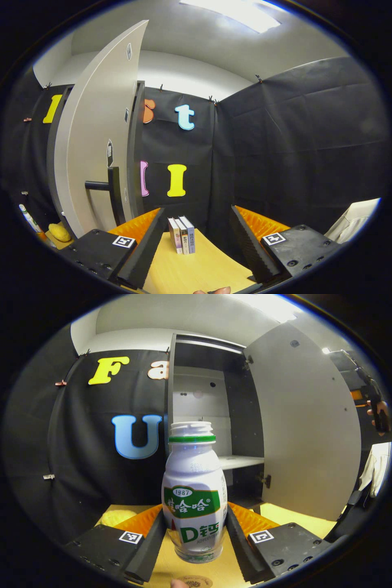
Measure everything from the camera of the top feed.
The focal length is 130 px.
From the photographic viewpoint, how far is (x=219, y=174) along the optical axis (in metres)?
1.044

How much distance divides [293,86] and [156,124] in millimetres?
972

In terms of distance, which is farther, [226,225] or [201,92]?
[201,92]

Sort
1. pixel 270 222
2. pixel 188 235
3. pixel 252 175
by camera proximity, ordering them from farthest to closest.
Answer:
pixel 252 175, pixel 188 235, pixel 270 222

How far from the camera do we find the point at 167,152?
3.210 feet

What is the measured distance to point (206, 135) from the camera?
1152 mm

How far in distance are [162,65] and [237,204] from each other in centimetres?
175.4

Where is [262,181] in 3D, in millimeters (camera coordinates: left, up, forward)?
(-385, -221, 663)

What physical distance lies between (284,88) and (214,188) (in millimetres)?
996

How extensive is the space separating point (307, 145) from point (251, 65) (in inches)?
72.53

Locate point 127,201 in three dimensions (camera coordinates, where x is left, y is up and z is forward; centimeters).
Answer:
(20.0, -17.9, 31.1)

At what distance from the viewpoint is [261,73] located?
5.411 feet

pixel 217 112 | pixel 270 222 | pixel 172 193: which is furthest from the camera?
pixel 217 112

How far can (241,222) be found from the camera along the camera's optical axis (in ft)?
0.320

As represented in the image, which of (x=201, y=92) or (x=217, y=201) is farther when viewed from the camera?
(x=201, y=92)

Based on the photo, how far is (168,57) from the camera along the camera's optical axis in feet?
4.410

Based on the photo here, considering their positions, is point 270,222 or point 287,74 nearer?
point 270,222

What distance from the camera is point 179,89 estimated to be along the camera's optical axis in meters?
1.184

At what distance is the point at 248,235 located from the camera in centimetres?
7.3

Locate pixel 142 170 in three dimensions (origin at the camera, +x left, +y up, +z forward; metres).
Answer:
(0.386, -0.186, 0.872)

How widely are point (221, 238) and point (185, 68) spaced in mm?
2096

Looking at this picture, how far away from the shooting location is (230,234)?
2.631 ft

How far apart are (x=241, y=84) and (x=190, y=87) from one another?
3.212 feet
